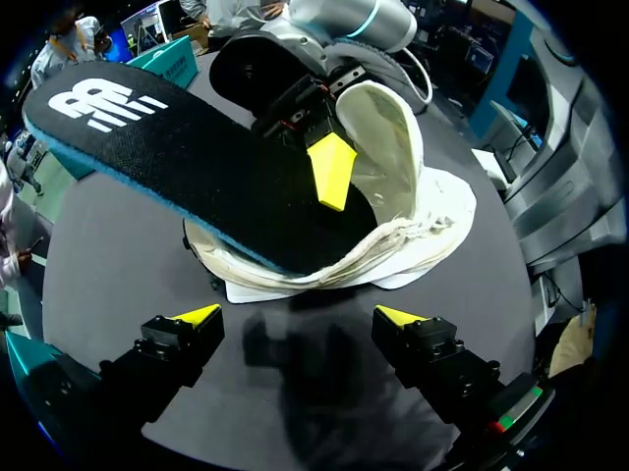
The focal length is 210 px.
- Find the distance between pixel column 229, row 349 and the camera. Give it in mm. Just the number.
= 163
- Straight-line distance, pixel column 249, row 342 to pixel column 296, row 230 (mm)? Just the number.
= 132
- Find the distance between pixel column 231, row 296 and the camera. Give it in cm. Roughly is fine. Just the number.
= 18
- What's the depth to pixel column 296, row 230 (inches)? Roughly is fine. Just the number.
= 4
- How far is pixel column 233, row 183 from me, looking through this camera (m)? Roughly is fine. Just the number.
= 0.08
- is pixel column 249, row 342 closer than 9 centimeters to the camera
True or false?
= false
